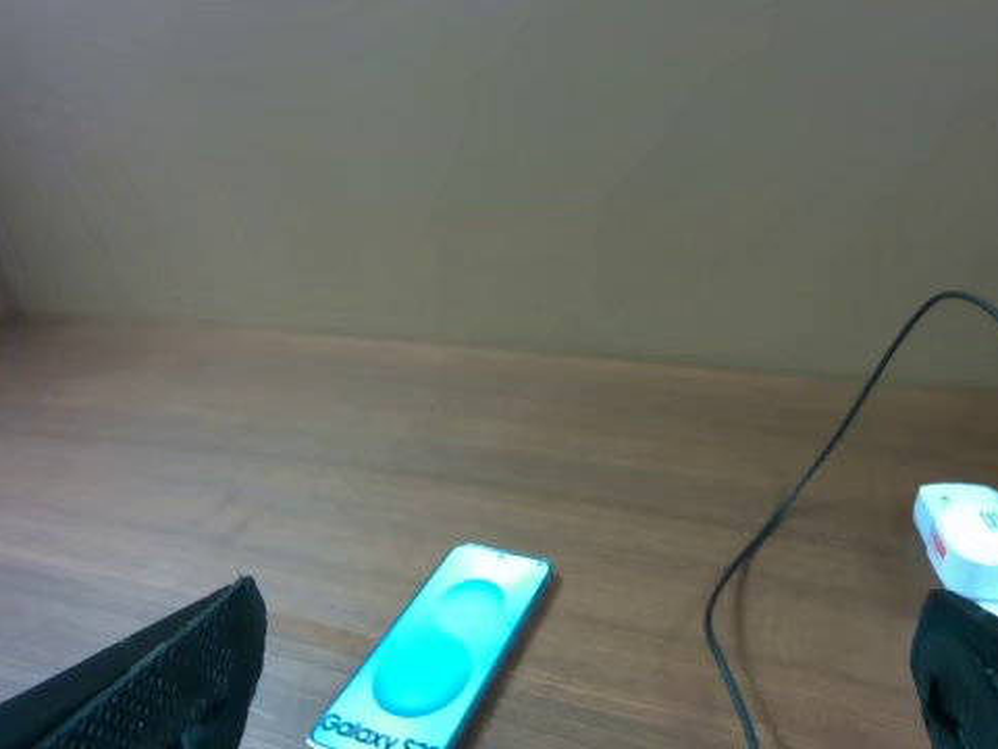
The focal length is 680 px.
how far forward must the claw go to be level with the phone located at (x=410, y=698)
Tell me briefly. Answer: 16.1 centimetres ahead.
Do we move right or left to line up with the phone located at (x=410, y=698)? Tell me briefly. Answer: Confirmed: left.
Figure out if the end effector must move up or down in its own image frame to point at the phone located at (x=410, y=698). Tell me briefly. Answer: Head down to aim at the phone located at (x=410, y=698).
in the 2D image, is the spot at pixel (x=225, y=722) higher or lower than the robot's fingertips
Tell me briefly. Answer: The spot at pixel (x=225, y=722) is lower in the 2D image.
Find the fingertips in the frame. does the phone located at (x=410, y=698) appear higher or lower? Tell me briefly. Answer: In the frame, the phone located at (x=410, y=698) appears lower than the fingertips.
